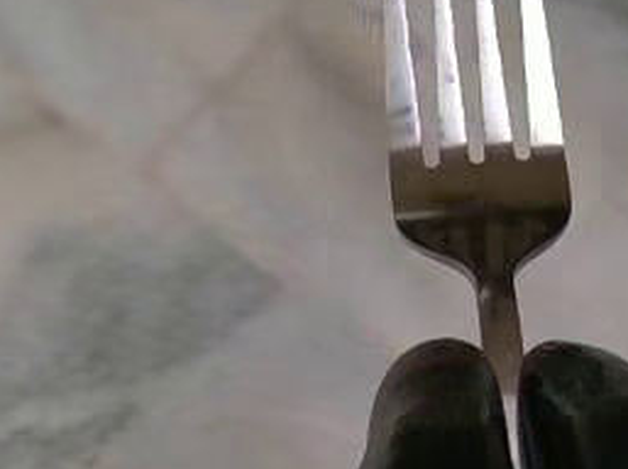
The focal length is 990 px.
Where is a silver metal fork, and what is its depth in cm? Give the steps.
Location: (480, 189)
Opposite edges: (389, 171), (563, 149)
Apparent size = √((563 − 389)² + (171 − 149)²) = 175 px
Real size ≈ 2.2 cm
Distance = focal length × real size ÷ apparent size = 990 × 2.2 ÷ 175 = 12.4 cm
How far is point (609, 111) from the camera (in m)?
0.764
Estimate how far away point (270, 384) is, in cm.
70.5
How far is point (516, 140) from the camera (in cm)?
12.7
